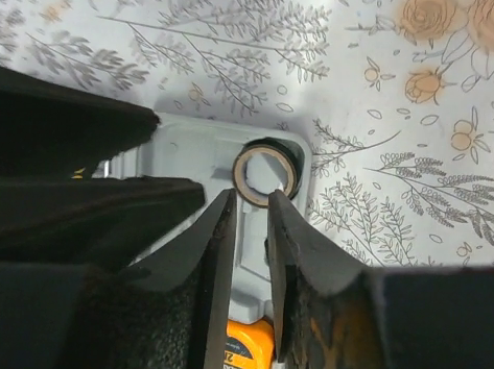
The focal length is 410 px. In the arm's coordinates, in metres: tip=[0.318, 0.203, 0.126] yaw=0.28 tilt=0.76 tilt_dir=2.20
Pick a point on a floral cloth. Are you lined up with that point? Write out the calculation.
Floral cloth: pixel (340, 19)
Spot straight below the gripper: (307, 150)
Error right in the picture ≈ 0.016 m
Error up in the picture ≈ 0.078 m
Picture right, in the arm's axes = (cos(yaw), sin(yaw)) = (cos(0.28), sin(0.28)) = (0.961, 0.276)
Picture up, in the arm's axes = (-sin(yaw), cos(yaw)) = (-0.276, 0.961)
Move = error right × picture right + error up × picture up = 0.016 × (0.961, 0.276) + 0.078 × (-0.276, 0.961) = (-0.006, 0.079) m
Goal = tip + move = (0.318, 0.203) + (-0.006, 0.079) = (0.312, 0.282) m
Length of the move = √((-0.006)² + 0.079²) = 0.079 m
Lined up (within 0.02 m)? 0.079 ≥ 0.02, so no
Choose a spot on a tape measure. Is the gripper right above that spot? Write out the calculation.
Tape measure: pixel (248, 352)
Spot straight below the gripper: (307, 150)
Error right in the picture ≈ -0.037 m
Error up in the picture ≈ -0.139 m
Picture right, in the arm's axes = (cos(yaw), sin(yaw)) = (cos(0.28), sin(0.28)) = (0.961, 0.276)
Picture up, in the arm's axes = (-sin(yaw), cos(yaw)) = (-0.276, 0.961)
Move = error right × picture right + error up × picture up = -0.037 × (0.961, 0.276) + (-0.139) × (-0.276, 0.961) = (0.003, -0.144) m
Goal = tip + move = (0.318, 0.203) + (0.003, -0.144) = (0.321, 0.059) m
Length of the move = √(0.003² + (-0.144)²) = 0.144 m
Lined up (within 0.02 m)? 0.144 ≥ 0.02, so no
